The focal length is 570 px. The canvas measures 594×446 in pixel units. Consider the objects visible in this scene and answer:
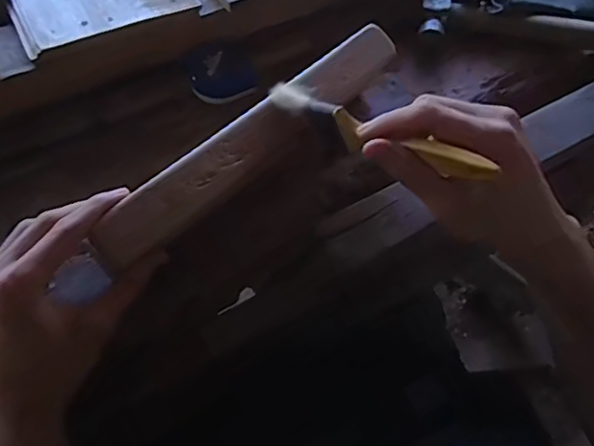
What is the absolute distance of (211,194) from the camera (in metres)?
0.392

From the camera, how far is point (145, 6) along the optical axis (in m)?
0.500

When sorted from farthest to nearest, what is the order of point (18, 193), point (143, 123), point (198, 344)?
point (143, 123) → point (18, 193) → point (198, 344)

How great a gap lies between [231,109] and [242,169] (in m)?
0.150

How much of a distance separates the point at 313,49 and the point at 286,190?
19.2 centimetres

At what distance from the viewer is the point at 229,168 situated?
39.6cm

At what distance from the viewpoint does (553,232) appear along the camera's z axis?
36.4 centimetres

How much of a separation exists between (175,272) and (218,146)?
101 mm

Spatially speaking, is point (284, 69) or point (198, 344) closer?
point (198, 344)

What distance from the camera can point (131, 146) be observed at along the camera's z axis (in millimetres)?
503

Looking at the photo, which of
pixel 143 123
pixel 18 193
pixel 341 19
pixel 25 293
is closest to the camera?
pixel 25 293

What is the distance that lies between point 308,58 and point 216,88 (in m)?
0.117

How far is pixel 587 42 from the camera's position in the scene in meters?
0.574

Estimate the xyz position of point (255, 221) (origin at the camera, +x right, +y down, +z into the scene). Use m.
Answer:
(-0.034, -0.001, 0.468)

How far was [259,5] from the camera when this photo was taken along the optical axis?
535mm

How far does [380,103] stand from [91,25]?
26.7 centimetres

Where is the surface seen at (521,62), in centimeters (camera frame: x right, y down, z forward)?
(24.3, -17.3, 61.1)

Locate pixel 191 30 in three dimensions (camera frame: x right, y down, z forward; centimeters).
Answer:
(-9.8, -17.9, 52.7)

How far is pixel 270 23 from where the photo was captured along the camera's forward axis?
550 millimetres

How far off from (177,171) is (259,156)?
62 mm

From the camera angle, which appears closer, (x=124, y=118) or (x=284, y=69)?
(x=124, y=118)

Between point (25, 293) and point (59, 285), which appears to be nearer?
point (25, 293)

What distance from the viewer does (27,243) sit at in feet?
1.147
